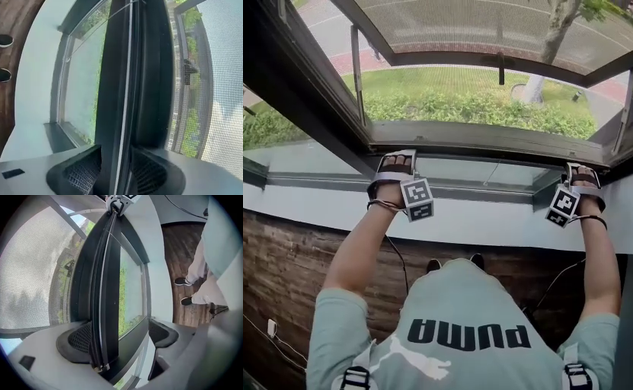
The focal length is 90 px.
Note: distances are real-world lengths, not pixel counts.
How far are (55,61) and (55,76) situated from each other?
0.412 feet

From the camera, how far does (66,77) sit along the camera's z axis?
0.696 meters

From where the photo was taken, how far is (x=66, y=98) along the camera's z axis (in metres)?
0.667

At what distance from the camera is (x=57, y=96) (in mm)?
700

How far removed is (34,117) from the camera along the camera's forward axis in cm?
56.5

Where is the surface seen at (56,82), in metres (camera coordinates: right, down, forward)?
(-0.554, -0.135, 0.692)

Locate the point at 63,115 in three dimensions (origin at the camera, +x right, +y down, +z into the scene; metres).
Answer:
(-0.486, 0.147, 0.682)

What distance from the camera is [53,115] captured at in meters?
0.676

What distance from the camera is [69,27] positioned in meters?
0.629

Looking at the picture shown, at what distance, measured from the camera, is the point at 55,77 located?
678mm

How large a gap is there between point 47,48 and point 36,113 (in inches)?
22.25

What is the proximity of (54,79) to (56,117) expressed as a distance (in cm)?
32.5

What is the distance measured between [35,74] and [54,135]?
0.512m

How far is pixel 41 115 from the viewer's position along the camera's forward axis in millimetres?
608

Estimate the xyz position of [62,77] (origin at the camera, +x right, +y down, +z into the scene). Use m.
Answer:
(-0.510, -0.178, 0.709)

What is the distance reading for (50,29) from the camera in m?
0.591
